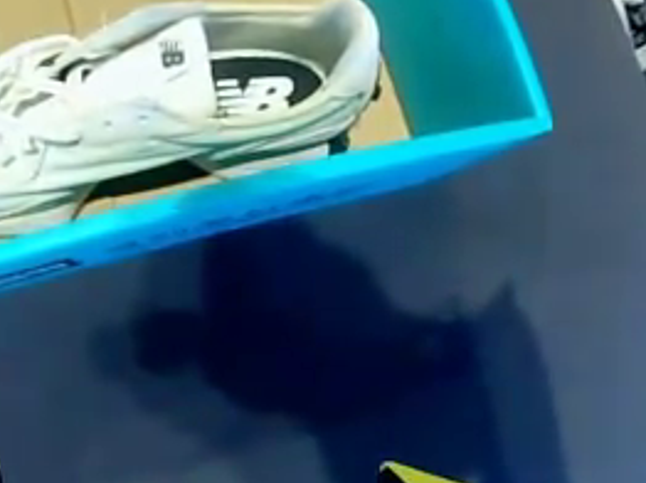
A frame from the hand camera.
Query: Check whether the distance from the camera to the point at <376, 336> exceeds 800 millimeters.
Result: no
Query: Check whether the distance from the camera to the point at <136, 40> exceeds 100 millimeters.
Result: yes
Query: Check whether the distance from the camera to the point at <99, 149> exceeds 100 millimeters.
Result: yes
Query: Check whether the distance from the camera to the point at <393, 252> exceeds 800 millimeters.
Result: no
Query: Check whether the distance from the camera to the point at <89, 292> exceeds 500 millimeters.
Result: no
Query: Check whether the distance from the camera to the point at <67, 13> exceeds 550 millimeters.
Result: no
